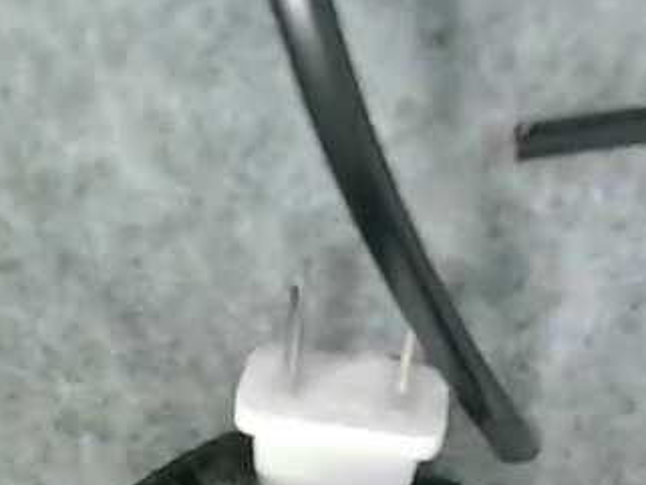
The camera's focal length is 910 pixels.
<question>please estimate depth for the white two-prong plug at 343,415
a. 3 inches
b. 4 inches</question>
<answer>b. 4 inches</answer>
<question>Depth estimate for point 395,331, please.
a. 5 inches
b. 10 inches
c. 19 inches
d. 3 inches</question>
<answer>a. 5 inches</answer>
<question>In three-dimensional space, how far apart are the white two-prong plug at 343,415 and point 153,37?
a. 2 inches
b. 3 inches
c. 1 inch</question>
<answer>a. 2 inches</answer>
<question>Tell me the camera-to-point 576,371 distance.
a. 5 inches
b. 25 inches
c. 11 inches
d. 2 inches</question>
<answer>a. 5 inches</answer>
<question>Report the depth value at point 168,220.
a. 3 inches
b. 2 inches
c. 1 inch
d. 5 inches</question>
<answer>d. 5 inches</answer>
